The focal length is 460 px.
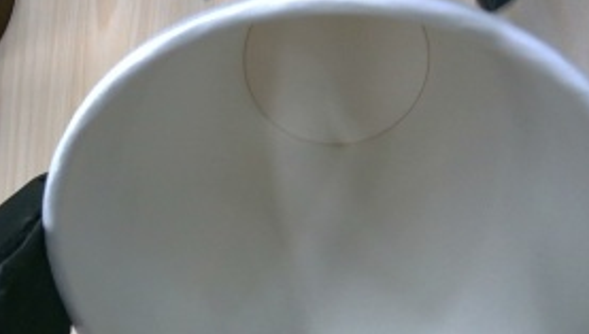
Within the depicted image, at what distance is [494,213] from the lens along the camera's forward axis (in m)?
0.083

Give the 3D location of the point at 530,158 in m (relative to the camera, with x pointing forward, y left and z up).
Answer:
(0.072, -0.036, 0.001)

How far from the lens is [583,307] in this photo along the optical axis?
0.065 m

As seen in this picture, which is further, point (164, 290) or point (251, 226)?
point (251, 226)

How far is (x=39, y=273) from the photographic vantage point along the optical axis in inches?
2.46

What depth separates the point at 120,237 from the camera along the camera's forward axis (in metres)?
0.076

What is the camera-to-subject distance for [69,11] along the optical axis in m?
0.260

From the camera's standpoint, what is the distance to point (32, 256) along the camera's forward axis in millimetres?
61

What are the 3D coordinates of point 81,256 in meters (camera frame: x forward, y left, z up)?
(0.068, 0.032, -0.014)

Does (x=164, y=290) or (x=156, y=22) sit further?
(x=156, y=22)

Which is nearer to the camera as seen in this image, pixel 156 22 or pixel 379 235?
pixel 379 235

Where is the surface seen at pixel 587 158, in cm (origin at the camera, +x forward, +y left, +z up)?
(5.9, -3.6, 0.1)

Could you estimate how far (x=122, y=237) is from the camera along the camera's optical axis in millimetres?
76

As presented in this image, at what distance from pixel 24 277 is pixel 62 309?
0.012 meters

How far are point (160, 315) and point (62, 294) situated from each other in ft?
0.060

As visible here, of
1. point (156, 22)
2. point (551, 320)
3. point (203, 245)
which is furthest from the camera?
point (156, 22)

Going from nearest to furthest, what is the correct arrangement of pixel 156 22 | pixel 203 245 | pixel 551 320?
pixel 551 320
pixel 203 245
pixel 156 22

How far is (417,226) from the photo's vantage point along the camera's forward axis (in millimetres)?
96

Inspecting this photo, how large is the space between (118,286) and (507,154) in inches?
2.65

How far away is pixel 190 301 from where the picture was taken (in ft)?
0.279

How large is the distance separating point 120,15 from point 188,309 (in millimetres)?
213

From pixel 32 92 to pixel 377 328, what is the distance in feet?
0.819

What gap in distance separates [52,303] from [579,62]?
0.194 metres
